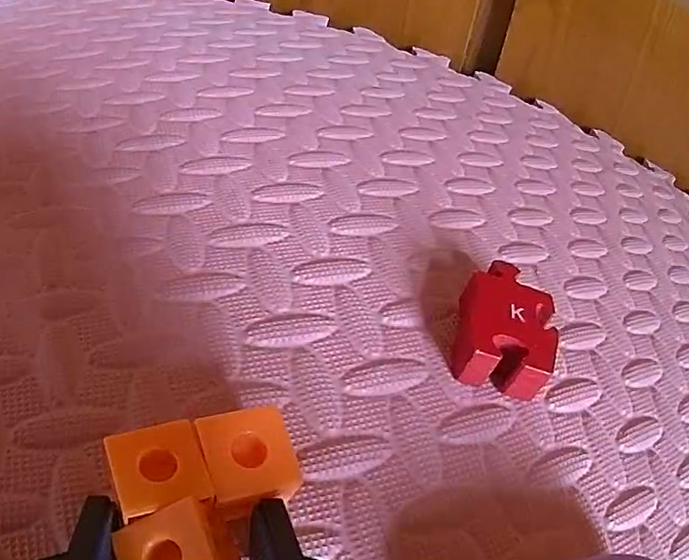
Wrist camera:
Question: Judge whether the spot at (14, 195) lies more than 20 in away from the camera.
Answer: No

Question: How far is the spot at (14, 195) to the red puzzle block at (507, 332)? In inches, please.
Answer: 6.9

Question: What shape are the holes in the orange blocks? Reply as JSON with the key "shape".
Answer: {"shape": "round"}

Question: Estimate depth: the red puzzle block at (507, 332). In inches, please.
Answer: 6.6

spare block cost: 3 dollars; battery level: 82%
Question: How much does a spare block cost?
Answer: A spare block costs 3 dollars.

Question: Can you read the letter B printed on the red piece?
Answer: The letter on the red piece is a K, not a B.

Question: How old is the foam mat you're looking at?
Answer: I can't tell its age.

